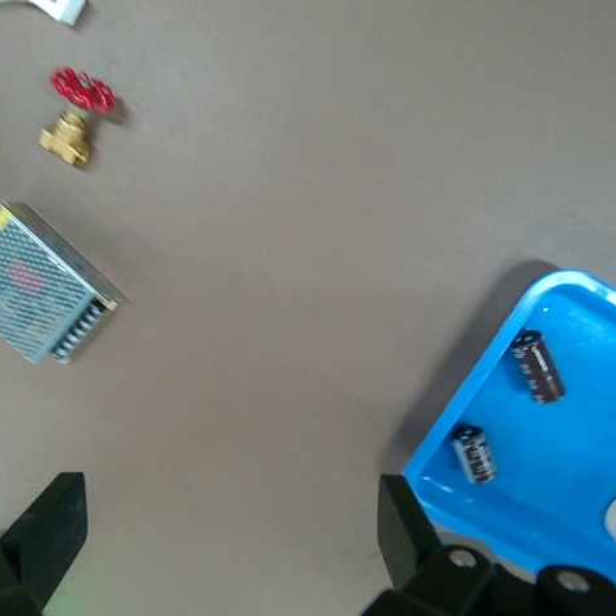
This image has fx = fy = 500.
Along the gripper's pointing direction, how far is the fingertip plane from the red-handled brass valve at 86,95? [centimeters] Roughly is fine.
about 26 cm
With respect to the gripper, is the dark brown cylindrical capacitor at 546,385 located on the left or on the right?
right
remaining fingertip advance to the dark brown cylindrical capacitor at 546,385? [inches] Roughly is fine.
about 11 in
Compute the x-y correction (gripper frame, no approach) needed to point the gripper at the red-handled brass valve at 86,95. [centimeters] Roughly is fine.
left: 13 cm; up: 22 cm
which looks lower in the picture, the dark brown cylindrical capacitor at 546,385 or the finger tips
the finger tips
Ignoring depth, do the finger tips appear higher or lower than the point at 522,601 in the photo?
higher
